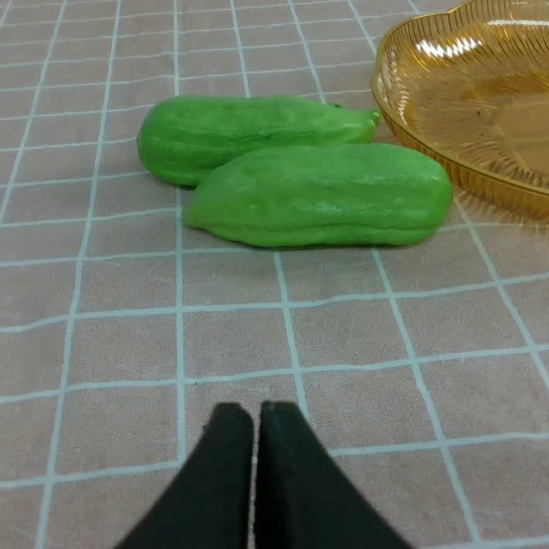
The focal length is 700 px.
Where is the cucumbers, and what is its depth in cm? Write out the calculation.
Position in the image: (252, 133)
Edge pixels: (137, 141), (368, 141)
Size in pixels = 368 - 137 = 231 px
Actual size ≈ 12.2 cm
Depth = focal length * actual size / size in pixels = 700 * 12.2 / 231 = 37.0 cm
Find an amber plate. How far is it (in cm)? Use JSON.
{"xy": [513, 191], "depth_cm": 31.8}
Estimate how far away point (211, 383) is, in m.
0.280
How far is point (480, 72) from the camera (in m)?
0.442
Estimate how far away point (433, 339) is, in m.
0.292
